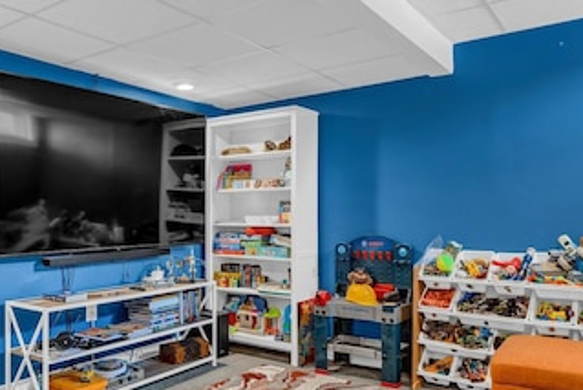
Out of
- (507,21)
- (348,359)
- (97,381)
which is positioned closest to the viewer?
(97,381)

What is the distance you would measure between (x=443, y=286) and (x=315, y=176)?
142 centimetres

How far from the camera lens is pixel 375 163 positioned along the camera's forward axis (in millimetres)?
4432

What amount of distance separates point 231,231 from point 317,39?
2188 millimetres

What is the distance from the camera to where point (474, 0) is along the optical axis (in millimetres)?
3239

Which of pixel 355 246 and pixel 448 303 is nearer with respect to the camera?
pixel 448 303

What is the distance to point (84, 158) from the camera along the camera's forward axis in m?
3.43

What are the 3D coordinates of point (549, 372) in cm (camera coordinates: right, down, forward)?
(118, 84, 266)

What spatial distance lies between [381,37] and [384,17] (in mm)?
274

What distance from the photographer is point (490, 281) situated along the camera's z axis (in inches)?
140

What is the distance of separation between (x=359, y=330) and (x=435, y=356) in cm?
66

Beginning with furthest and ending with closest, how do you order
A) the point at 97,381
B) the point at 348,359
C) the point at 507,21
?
the point at 348,359 → the point at 507,21 → the point at 97,381

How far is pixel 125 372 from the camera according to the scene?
3.35 meters

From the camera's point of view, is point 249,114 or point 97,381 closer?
point 97,381

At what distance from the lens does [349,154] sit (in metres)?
4.55

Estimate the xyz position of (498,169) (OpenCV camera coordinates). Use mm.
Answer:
(1382, -163, 3956)

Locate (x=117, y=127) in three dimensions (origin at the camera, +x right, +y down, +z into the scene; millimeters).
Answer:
(-1301, -504, 3720)

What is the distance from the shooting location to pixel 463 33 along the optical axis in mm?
3837

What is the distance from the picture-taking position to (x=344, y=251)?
4.40 m

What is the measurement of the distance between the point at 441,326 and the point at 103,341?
7.61ft

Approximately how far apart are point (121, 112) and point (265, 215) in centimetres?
168

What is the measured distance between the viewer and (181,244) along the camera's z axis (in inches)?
171

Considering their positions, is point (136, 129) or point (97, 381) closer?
point (97, 381)
